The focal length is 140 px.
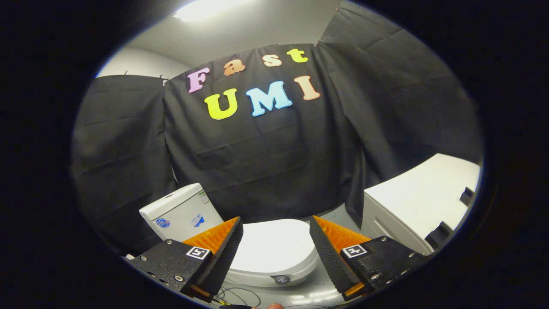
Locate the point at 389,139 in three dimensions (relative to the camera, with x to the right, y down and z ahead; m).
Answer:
(0.686, -0.146, 0.669)

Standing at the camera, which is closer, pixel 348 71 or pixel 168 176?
pixel 348 71

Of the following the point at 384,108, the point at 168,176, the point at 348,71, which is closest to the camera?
the point at 384,108

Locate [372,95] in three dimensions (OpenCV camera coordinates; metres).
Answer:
(0.622, -0.498, 0.687)

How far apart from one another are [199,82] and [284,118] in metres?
1.03

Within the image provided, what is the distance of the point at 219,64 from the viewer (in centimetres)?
108.0

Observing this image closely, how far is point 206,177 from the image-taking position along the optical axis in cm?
113.5

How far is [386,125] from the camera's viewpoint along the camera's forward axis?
0.67m

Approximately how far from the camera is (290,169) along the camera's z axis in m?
1.14

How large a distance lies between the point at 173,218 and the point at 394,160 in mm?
1176

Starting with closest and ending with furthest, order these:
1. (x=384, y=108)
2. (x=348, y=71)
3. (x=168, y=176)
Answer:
(x=384, y=108) < (x=348, y=71) < (x=168, y=176)

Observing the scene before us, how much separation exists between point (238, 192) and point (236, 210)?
0.677 ft

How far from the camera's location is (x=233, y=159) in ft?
3.71

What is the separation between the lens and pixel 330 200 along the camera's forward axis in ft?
3.79

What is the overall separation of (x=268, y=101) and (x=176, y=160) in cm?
102.8

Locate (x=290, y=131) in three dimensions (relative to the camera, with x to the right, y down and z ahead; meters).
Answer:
(0.089, -0.262, 1.116)

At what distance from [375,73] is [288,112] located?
79.3 centimetres

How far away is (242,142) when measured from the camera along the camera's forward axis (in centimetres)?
112.4

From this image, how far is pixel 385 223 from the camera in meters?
0.23

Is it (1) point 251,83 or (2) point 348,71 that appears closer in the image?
(2) point 348,71

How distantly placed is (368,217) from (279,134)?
0.94 meters

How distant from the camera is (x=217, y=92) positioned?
3.598 feet

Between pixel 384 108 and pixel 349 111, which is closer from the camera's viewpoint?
pixel 384 108
